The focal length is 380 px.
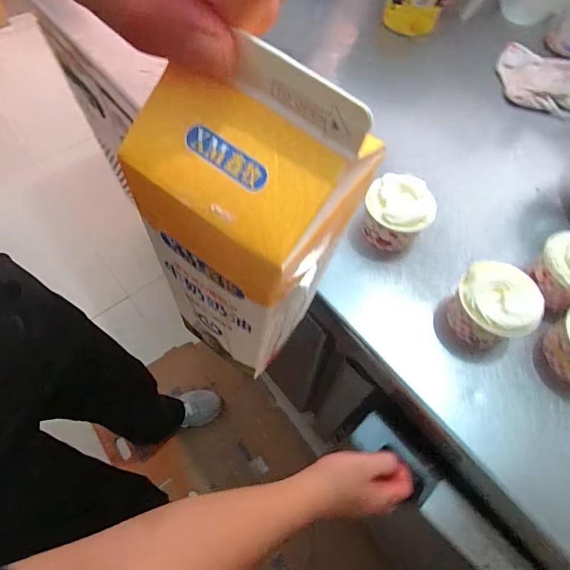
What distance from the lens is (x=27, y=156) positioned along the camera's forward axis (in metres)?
1.616

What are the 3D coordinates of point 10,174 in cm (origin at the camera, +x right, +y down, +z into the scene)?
(-111.0, -44.7, 155.2)

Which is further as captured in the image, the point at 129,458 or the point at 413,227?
the point at 129,458

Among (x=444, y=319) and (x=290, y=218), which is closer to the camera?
(x=290, y=218)

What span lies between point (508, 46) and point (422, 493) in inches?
29.20

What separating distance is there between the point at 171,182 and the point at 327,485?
0.332 meters

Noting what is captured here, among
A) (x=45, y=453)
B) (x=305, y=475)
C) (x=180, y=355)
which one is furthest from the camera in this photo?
(x=180, y=355)

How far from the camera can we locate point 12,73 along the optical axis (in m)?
2.052

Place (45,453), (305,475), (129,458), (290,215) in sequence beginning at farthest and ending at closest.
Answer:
(129,458)
(45,453)
(305,475)
(290,215)

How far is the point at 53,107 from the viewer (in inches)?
83.94

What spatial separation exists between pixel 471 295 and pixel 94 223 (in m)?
1.500

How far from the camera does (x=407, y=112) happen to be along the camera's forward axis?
0.852m

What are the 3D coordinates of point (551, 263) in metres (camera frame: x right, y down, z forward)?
(0.287, -0.023, 0.414)

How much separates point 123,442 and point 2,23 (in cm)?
215.7

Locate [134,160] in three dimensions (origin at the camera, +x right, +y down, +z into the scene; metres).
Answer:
(-0.051, -0.043, 0.132)

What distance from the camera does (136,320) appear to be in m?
1.306

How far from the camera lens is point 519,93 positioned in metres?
0.621

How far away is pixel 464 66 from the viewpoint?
75.1cm

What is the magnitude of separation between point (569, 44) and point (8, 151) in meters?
1.902

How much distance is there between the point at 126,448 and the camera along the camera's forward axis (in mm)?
1112

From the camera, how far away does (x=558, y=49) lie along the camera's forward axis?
66.9cm

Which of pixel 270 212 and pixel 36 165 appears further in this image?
pixel 36 165

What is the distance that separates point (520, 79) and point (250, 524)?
0.728m
